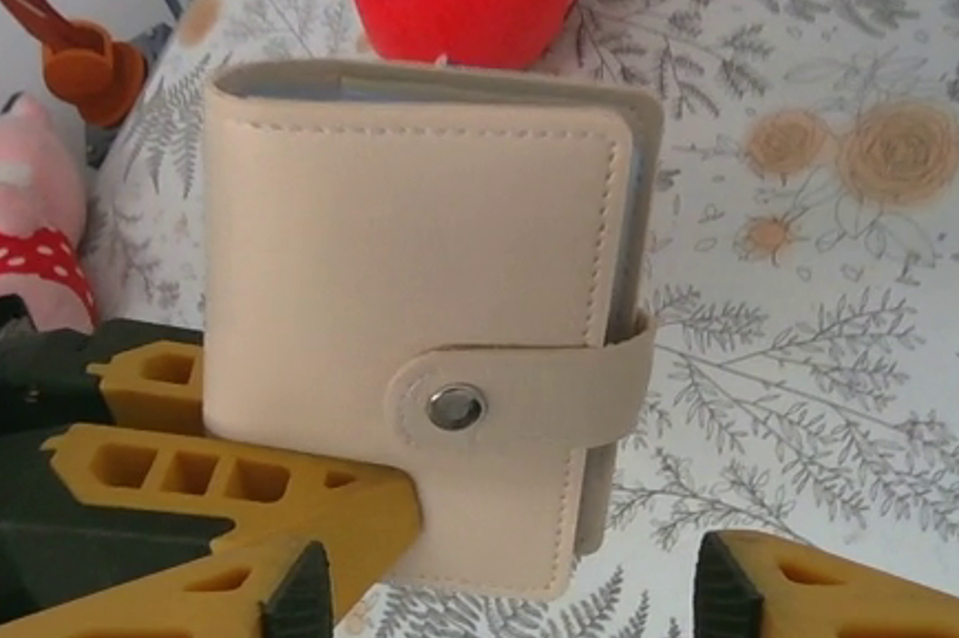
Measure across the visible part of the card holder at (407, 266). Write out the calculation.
Physical size: about 10.2 cm
Edges: (413, 583), (435, 67)
Size in pixels = sqrt((435 - 413)^2 + (583 - 67)^2) = 516 px
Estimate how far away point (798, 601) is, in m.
0.07
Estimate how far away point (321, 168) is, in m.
0.13
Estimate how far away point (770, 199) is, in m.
0.33
